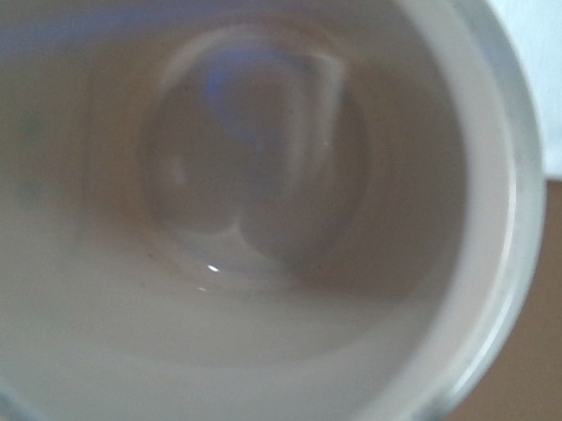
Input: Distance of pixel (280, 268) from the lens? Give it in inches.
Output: 5.9 in
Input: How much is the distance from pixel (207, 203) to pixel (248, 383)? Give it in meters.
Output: 0.076 m
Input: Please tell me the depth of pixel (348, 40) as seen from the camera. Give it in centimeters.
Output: 13.7 cm
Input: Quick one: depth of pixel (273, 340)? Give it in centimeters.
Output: 10.3 cm
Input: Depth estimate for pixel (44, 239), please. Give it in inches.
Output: 3.5 in
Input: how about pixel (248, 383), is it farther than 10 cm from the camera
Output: no
